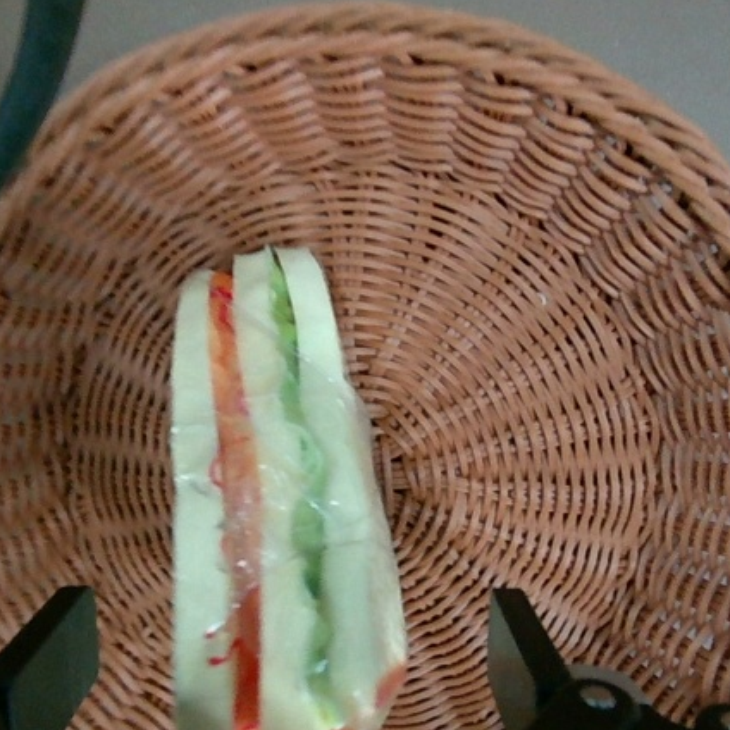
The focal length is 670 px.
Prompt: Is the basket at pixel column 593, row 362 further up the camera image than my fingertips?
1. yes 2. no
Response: 1

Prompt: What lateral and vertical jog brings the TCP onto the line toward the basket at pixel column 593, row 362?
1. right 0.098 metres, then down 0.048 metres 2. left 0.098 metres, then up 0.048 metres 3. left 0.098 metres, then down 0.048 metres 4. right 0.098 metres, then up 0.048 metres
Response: 4

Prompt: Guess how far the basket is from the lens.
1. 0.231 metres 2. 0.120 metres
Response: 1

